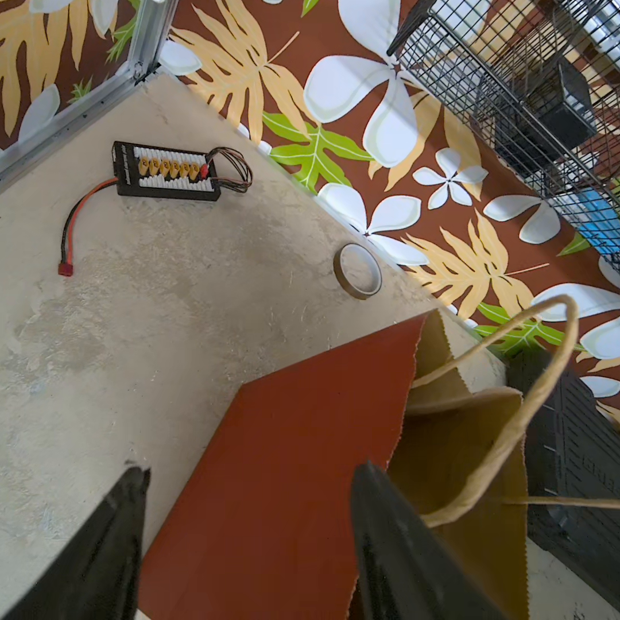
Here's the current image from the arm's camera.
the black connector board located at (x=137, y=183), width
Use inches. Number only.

2.6

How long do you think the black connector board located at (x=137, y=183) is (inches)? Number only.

5.4

